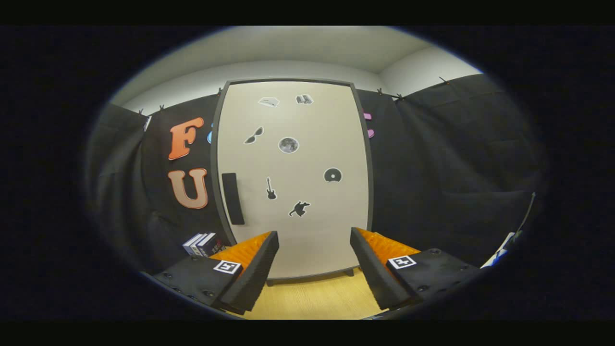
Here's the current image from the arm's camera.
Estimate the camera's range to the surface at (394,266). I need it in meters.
About 0.069 m.
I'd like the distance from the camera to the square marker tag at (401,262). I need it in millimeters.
It's 71 mm away.
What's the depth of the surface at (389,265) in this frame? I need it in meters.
Roughly 0.073 m.
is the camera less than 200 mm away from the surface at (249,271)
yep
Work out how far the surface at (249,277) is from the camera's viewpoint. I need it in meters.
0.070 m or so.
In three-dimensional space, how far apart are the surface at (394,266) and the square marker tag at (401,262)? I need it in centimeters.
0.7 cm or so.
